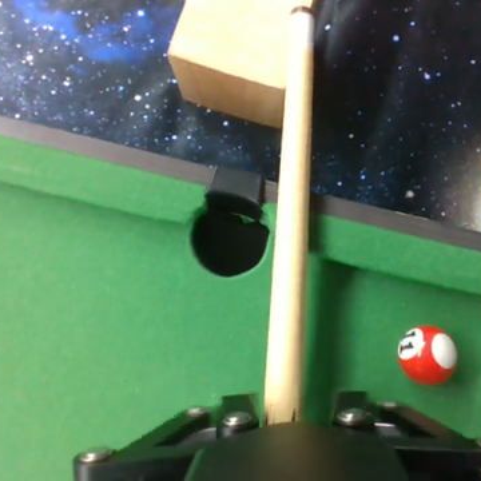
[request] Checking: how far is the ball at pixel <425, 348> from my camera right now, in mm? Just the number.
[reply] 252
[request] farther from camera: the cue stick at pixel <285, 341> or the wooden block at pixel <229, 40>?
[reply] wooden block
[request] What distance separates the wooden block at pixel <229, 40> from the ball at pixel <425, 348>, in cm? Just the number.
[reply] 16.7
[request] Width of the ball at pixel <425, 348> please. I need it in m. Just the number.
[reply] 0.024
